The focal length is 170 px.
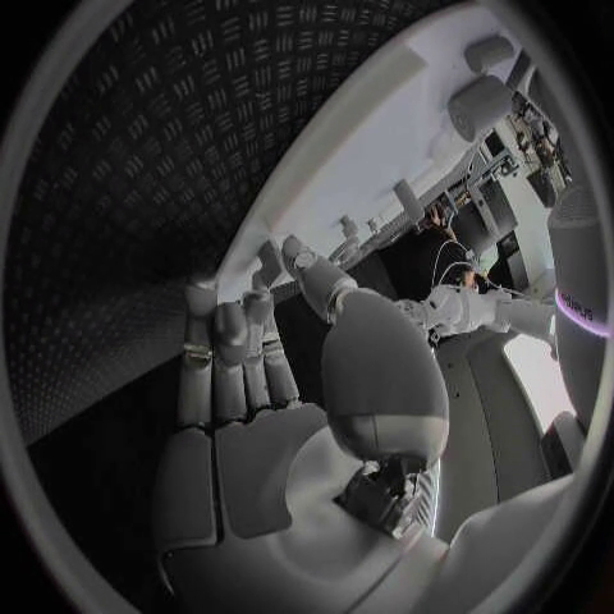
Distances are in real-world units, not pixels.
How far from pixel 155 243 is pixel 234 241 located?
0.05m

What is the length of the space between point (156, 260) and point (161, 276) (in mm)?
15

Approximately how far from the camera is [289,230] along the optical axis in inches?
4.11

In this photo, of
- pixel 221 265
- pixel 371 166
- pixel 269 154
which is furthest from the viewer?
pixel 221 265

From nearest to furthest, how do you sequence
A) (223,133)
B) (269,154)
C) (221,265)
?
(223,133) → (269,154) → (221,265)

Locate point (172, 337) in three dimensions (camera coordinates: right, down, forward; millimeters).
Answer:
(-143, 27, 155)

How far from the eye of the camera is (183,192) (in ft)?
0.18

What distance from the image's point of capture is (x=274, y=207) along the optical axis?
0.279 feet

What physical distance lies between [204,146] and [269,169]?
37 millimetres

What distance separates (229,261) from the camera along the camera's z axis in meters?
0.11

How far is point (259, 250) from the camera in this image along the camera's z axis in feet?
0.41

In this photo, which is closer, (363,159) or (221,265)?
(363,159)

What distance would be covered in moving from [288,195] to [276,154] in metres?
0.02

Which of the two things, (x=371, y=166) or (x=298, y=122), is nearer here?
(x=298, y=122)

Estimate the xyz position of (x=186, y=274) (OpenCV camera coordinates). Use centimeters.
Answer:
(-7.9, -1.8, 10.1)

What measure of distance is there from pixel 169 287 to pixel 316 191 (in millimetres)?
106

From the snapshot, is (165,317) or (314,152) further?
(165,317)

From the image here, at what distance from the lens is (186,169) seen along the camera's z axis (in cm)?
4.9

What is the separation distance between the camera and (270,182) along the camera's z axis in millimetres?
80

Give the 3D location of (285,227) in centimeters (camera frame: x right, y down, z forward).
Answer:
(-1.0, -3.7, 9.7)

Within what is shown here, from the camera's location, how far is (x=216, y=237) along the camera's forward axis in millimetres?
93

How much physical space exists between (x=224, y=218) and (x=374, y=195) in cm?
12.5

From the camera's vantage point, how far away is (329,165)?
0.07 m
